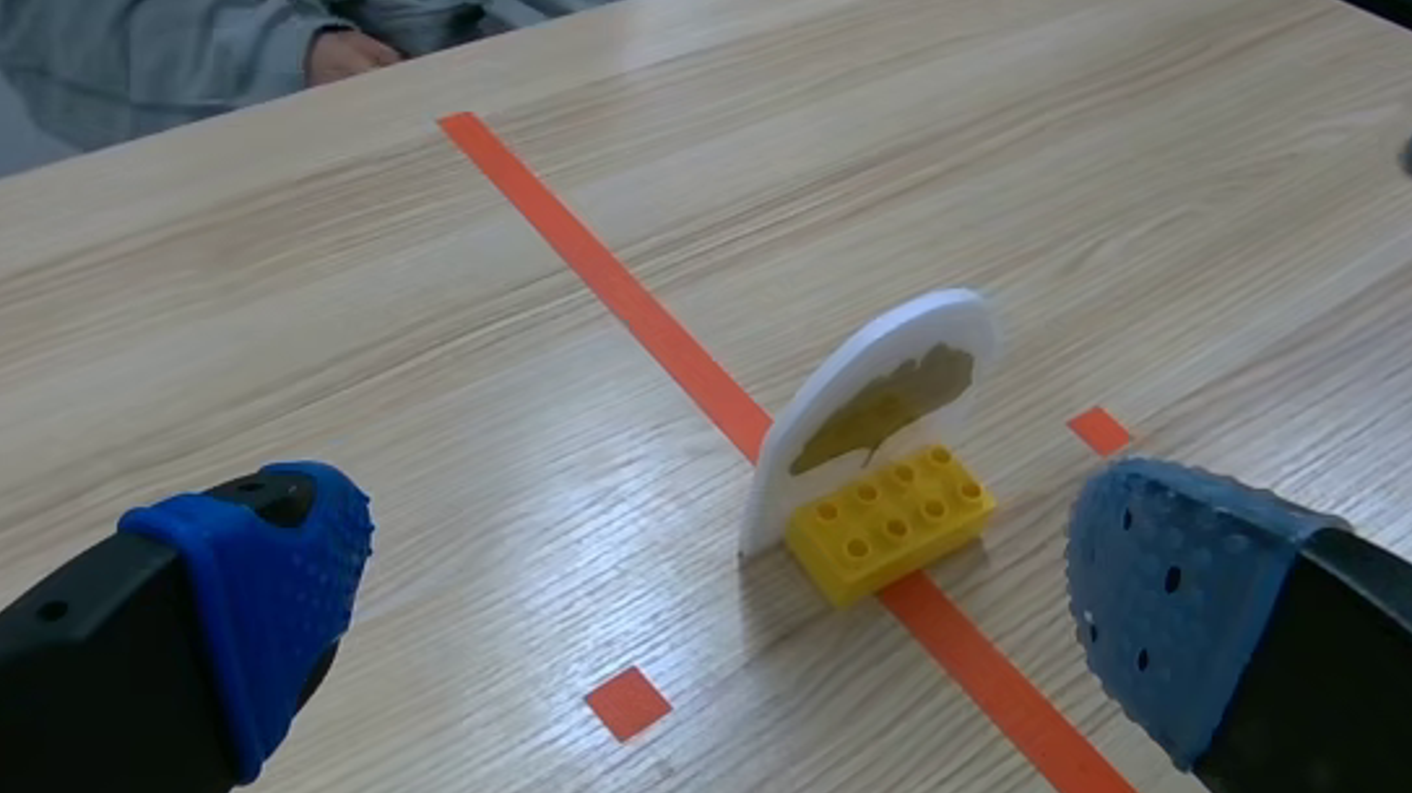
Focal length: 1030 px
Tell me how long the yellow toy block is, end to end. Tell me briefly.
Looks like 6.7 centimetres.
